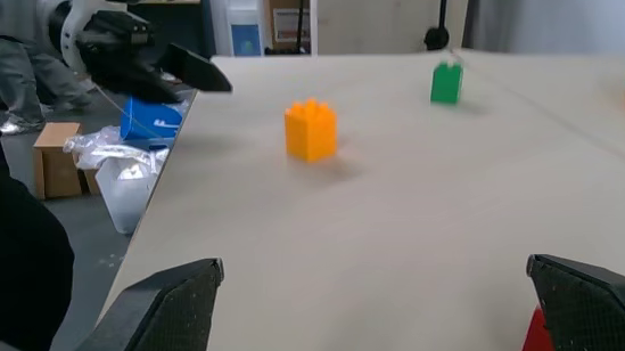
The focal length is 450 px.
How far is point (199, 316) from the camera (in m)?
0.087
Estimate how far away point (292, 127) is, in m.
0.372
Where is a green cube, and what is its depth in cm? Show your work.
Pixel: (449, 73)
Endpoints: (444, 103), (449, 63)
Apparent size = sqrt((449 - 444)^2 + (103 - 63)^2) = 40 px
True size: about 4.6 cm
Distance = focal length * true size / apparent size = 450 * 4.6 / 40 = 51.8 cm
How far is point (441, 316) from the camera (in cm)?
22.6
